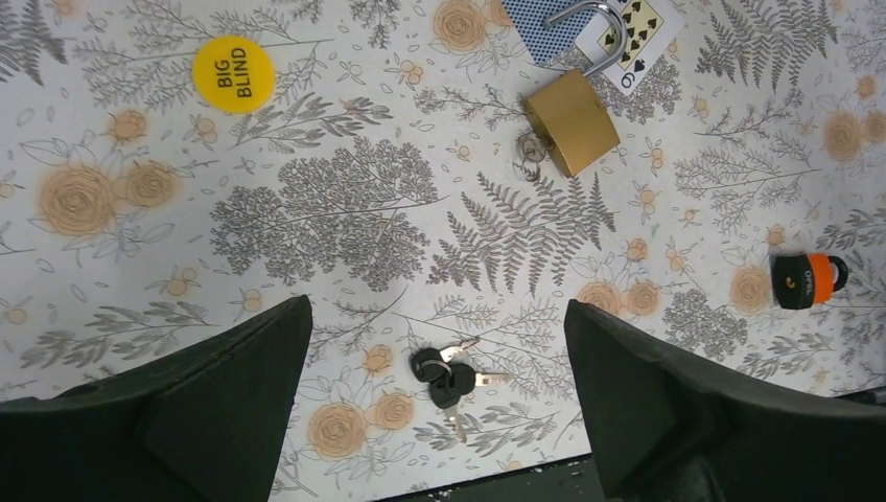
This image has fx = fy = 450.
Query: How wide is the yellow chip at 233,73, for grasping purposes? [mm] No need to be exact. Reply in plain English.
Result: Something like 52 mm.
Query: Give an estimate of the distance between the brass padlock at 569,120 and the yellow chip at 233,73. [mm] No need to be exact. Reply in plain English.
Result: Best guess: 234 mm.
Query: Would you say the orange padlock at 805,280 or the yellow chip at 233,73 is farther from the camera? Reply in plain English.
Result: The orange padlock is further away.
